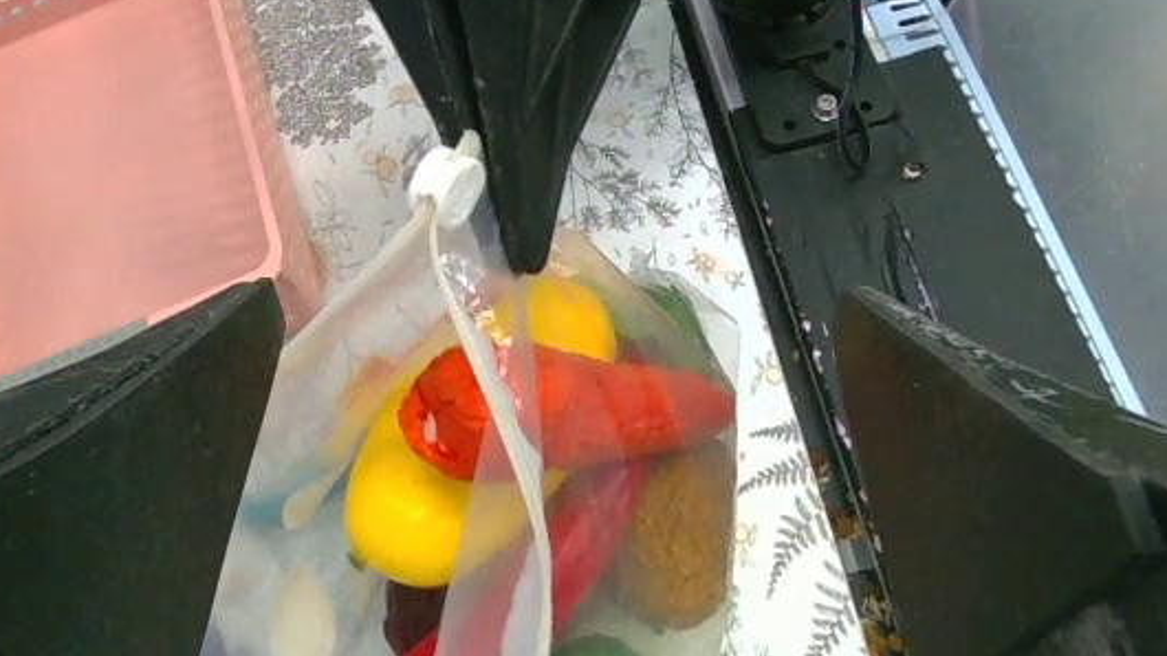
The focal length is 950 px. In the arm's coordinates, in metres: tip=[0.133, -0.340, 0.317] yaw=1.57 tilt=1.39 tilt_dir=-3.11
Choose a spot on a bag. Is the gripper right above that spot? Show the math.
Bag: pixel (505, 445)
Going straight down, the gripper lands at: (670, 570)
Offset right in the picture ≈ -0.018 m
Offset up in the picture ≈ -0.009 m (measured in the arm's xy plane; from this camera angle, the point appears above the landing spot)
Picture right, in the arm's axes = (cos(yaw), sin(yaw)) = (cos(1.57), sin(1.57)) = (0.001, 1.000)
Picture up, in the arm's axes = (-sin(yaw), cos(yaw)) = (-1.000, 0.001)
Move = offset right × picture right + offset up × picture up = -0.018 × (0.001, 1.000) + (-0.009) × (-1.000, 0.001) = (0.009, -0.018) m
New position = tip + move = (0.133, -0.340) + (0.009, -0.018) = (0.142, -0.358) m
Length of the move = √(0.009² + (-0.018)²) = 0.02012 m
Lined up (within 0.02 m)? 0.02012 ≥ 0.02, so no
